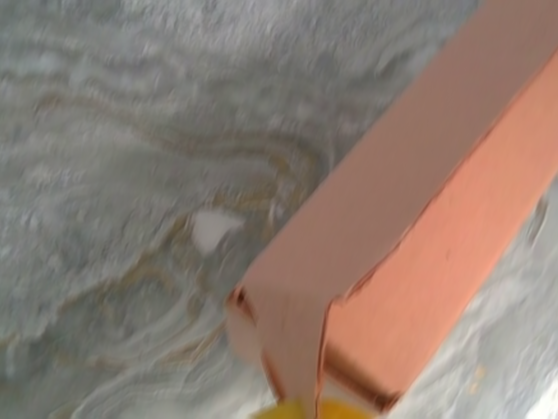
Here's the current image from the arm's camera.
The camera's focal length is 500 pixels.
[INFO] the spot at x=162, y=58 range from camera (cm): 23.6
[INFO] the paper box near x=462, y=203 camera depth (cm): 11.7
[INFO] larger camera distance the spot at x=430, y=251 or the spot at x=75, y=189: spot at x=75, y=189
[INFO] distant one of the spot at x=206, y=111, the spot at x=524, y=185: spot at x=206, y=111
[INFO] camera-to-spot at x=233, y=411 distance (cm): 19.0
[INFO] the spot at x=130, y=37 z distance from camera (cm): 23.8
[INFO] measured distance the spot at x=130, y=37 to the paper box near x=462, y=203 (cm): 18.2
